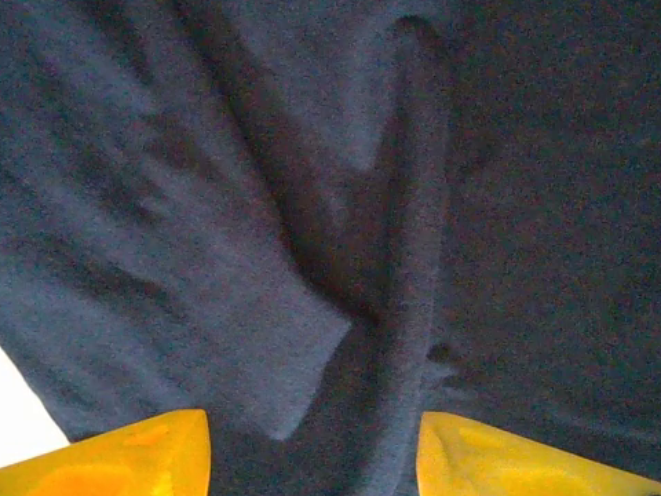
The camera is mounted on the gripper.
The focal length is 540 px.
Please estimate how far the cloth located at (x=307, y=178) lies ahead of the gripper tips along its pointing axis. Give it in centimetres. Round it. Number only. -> 11
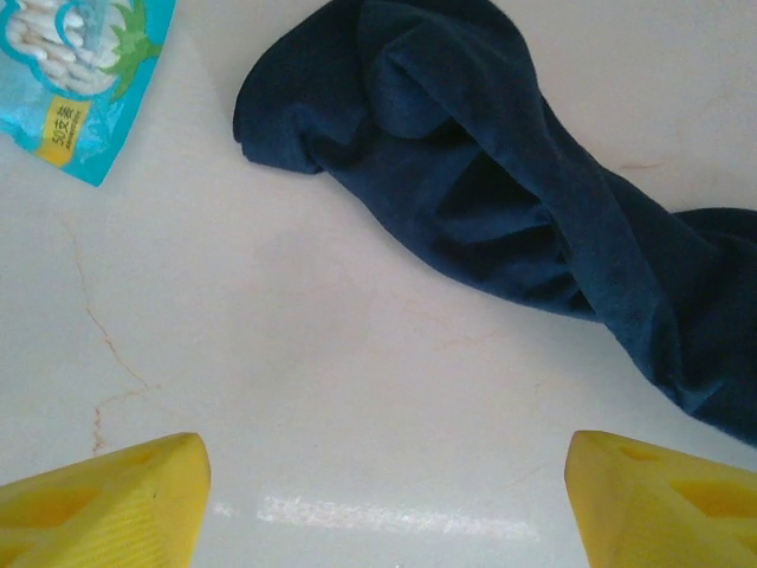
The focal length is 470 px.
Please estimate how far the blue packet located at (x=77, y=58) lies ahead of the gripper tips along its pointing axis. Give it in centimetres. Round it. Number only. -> 15
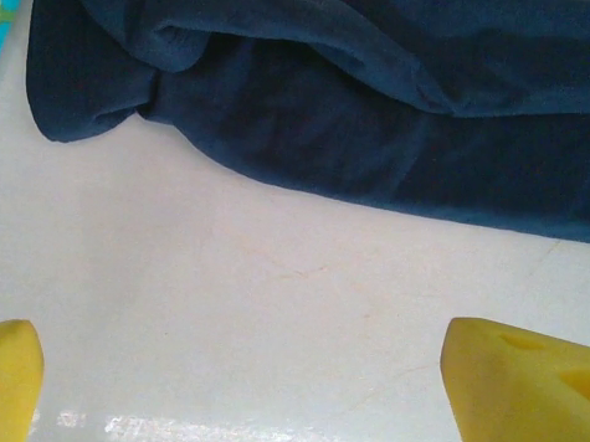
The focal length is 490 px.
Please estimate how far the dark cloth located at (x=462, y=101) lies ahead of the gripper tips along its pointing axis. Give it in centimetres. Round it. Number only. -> 21
